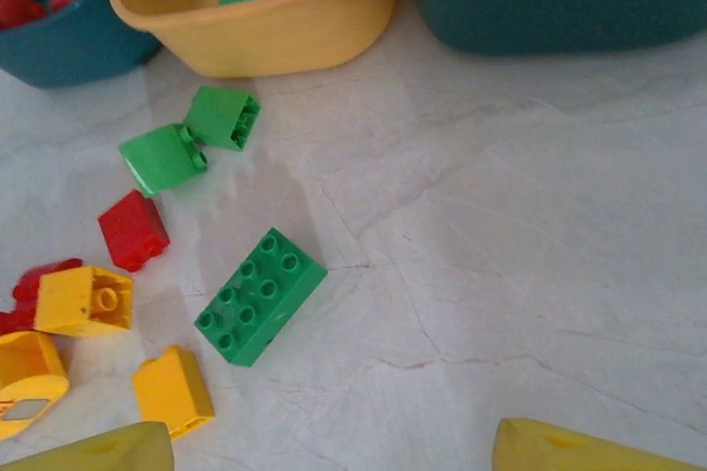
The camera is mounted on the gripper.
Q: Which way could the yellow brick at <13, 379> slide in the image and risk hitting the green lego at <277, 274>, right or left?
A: Right
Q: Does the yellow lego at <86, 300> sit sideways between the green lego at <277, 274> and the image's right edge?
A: No
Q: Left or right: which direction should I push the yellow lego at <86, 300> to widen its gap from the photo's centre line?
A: Left
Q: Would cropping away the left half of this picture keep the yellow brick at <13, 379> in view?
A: No
